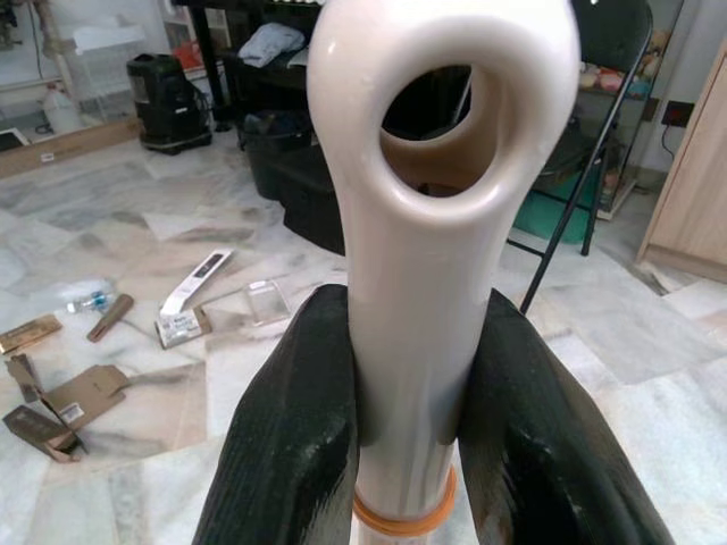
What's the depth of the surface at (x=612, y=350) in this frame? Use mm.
1135
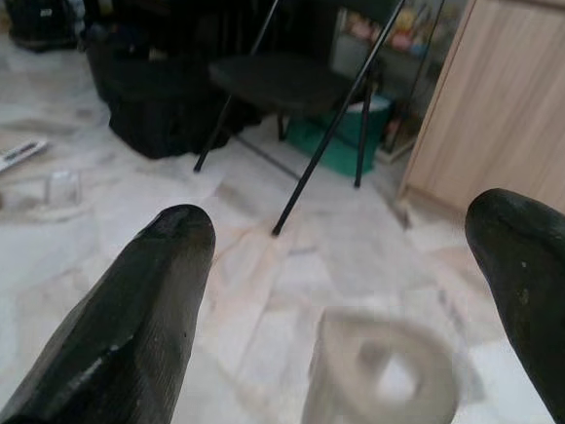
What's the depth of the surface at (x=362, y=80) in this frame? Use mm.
1063
